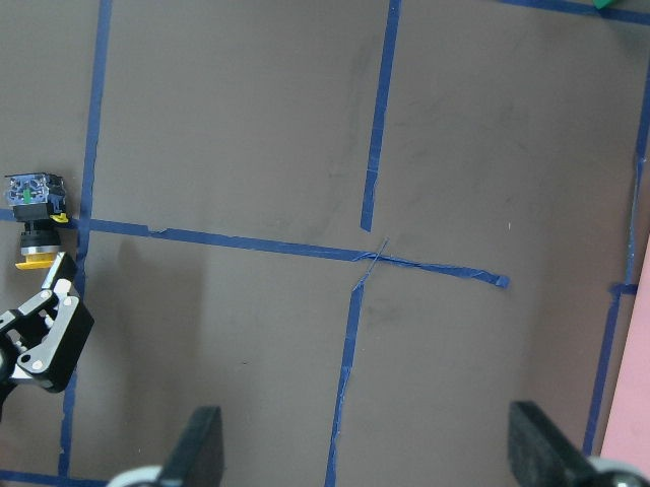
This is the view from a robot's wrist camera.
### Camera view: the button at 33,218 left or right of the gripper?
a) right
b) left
b

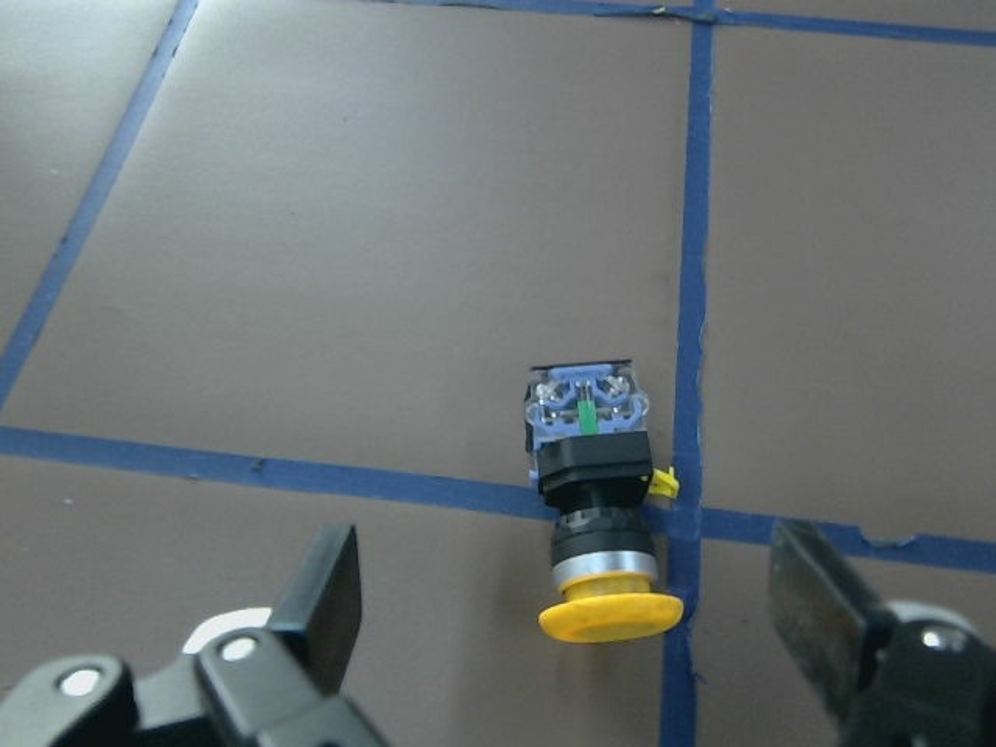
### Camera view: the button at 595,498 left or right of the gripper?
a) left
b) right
b

